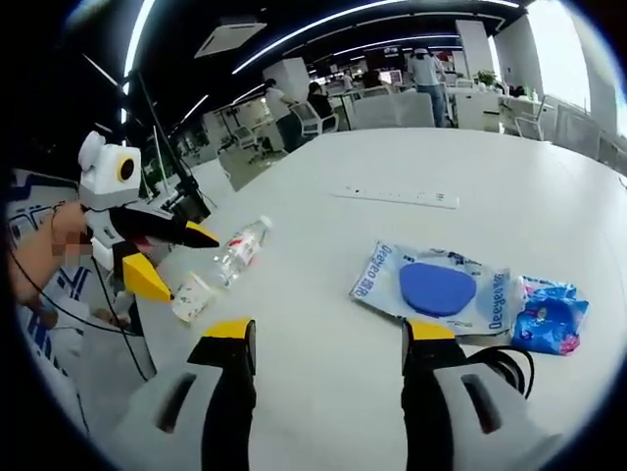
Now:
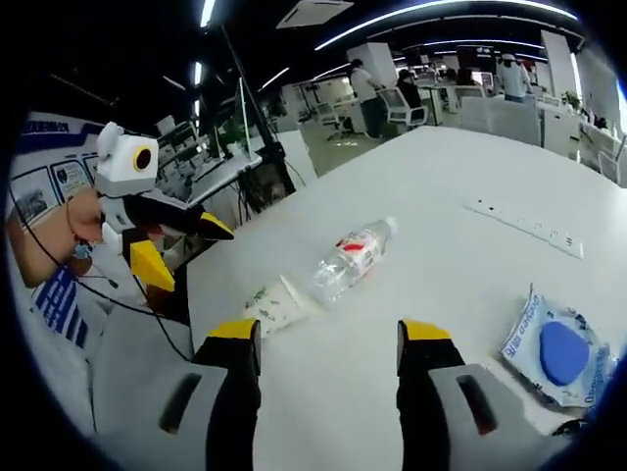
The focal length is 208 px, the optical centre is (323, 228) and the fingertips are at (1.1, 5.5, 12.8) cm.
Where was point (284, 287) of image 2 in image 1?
[194, 278]
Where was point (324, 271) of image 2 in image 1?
[218, 263]
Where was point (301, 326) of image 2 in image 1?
[211, 304]
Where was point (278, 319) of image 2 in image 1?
[193, 301]
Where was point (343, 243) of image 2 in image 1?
[230, 241]
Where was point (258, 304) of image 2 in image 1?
[179, 294]
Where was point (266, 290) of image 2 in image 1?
[184, 283]
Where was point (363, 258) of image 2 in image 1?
[243, 249]
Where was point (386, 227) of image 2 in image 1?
[263, 224]
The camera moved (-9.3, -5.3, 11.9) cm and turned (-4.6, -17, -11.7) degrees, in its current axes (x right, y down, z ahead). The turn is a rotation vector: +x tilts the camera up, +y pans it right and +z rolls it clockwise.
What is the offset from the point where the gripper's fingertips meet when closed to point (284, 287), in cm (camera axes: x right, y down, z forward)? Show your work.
In image 1: (194, 278)
Lens distortion: significant, but it mostly cancels in the depth
With the camera's turn undone = (194, 278) rotated by (4.6, 17, 11.7) degrees = (264, 238)
Shift in y = 238 - 287 = -49 px
Pixels from centre = 238 - 228 = 10 px
Depth = (focal length * move down - pixels from centre * move ahead) / shift = (208 * (-5.3) - 10 * 11.9) / (-49) = (-1102.4 - 119) / (-49) = -1221.4 / (-49) = 24.9 cm
Right of the camera: about -4.9 cm
Down from the camera: about 7.3 cm
Offset = (right, down, depth) - fingertips = (-4.9, 7.3, 24.9) - (1.1, 5.5, 12.8) = (-6.0, 1.8, 12.1) cm
Is that point where the fingertips would close? no
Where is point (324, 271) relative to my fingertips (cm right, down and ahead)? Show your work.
In image 1: (218, 263)
Lens distortion: small
With the camera's turn undone = (218, 263) rotated by (4.6, 17, 11.7) degrees = (285, 230)
Shift in y = 230 - 271 = -41 px
Pixels from centre = 230 - 228 = 2 px
Depth = (focal length * move down - pixels from centre * move ahead) / shift = (208 * (-5.3) - 2 * 11.9) / (-41) = (-1102.4 - 23.8) / (-41) = -1126.2 / (-41) = 27.5 cm
Right of the camera = (x - centre x) * depth / focal length = (324 - 323) * 27.5 / 208 = 0.1 cm
Down from the camera = (y - centre y) * depth / focal length = (271 - 228) * 27.5 / 208 = 5.7 cm
Offset = (right, down, depth) - fingertips = (0.1, 5.7, 27.5) - (1.1, 5.5, 12.8) = (-1.0, 0.2, 14.7) cm
Is that point where the fingertips would close? no
